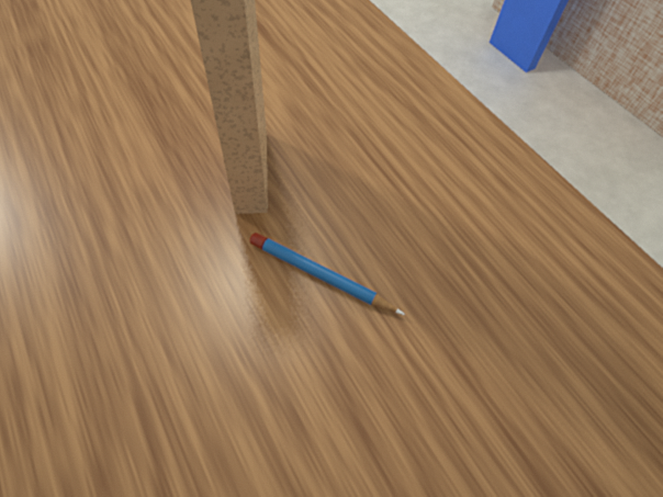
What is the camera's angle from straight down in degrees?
31 degrees
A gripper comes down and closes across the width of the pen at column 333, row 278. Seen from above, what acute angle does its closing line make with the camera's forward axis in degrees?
28 degrees
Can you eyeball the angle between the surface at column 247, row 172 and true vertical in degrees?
0 degrees
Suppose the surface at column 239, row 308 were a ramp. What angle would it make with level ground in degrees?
0 degrees
